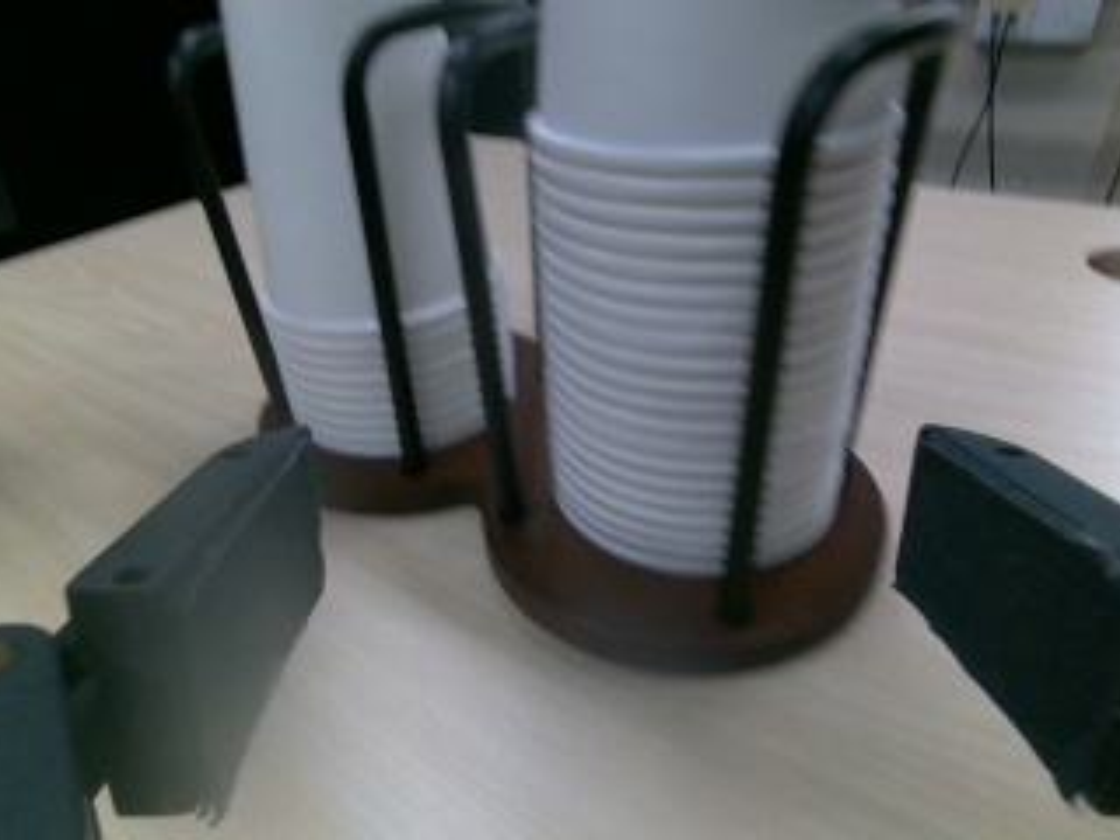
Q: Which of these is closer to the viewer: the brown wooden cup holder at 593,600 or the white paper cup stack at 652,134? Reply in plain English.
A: Of the brown wooden cup holder at 593,600 and the white paper cup stack at 652,134, the camera is closer to the white paper cup stack.
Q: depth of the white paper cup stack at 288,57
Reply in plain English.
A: Looking through the camera, the white paper cup stack at 288,57 is about 18.1 centimetres away.
